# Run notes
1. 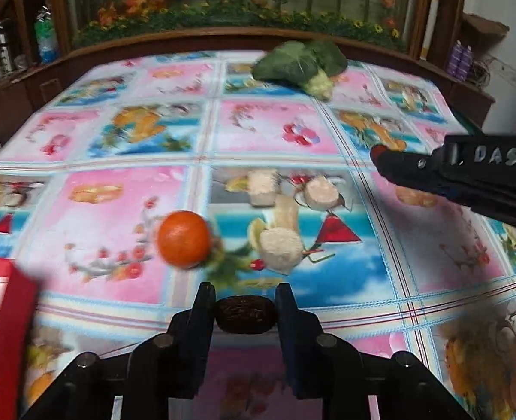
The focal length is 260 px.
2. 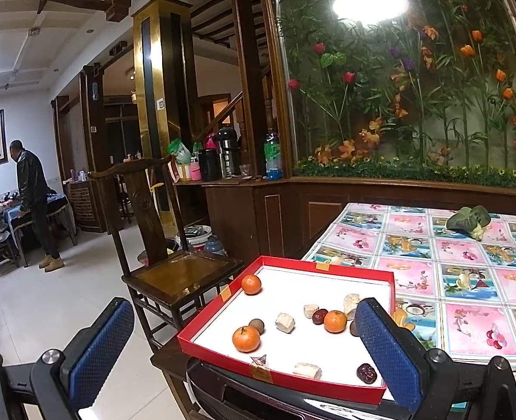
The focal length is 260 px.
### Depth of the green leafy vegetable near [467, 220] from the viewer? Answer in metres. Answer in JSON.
{"value_m": 0.57}

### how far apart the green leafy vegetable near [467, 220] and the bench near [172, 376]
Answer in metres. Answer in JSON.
{"value_m": 0.97}

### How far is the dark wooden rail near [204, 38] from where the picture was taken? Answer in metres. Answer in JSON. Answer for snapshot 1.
{"value_m": 0.98}

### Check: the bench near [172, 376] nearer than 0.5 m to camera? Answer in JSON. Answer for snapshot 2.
{"value": false}

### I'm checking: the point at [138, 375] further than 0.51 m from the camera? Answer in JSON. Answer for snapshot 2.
{"value": true}

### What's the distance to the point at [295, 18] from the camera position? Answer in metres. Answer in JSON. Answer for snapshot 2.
{"value_m": 1.47}

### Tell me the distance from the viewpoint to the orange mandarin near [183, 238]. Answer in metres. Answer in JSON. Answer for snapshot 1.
{"value_m": 0.14}

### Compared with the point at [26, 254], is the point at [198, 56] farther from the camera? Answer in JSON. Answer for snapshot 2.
{"value": true}

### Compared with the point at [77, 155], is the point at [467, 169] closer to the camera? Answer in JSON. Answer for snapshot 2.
{"value": true}

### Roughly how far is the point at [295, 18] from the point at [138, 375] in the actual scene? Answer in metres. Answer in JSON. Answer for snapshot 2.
{"value_m": 2.37}

